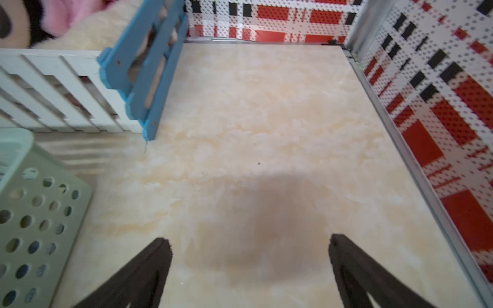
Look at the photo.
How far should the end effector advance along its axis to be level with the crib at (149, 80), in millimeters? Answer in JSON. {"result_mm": 164}
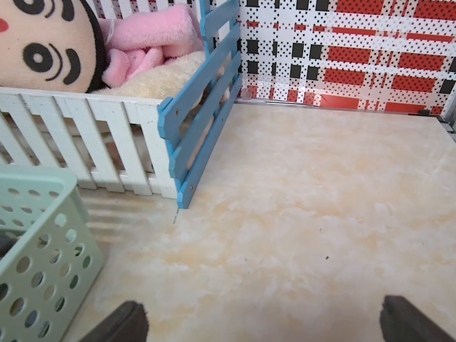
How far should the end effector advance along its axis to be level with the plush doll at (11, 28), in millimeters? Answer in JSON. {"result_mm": 175}
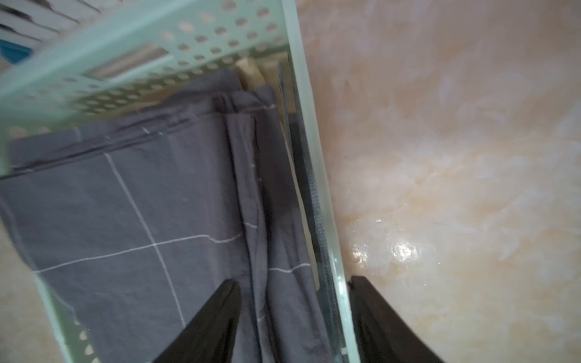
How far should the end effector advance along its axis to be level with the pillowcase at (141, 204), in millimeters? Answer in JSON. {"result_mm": 49}
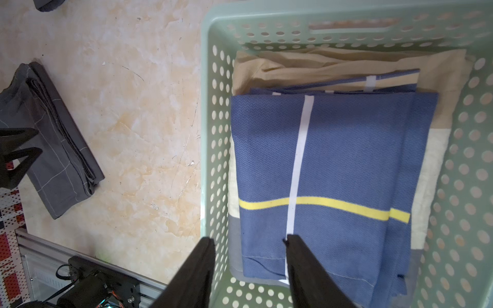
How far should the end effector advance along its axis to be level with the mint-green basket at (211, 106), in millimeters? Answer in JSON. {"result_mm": 113}
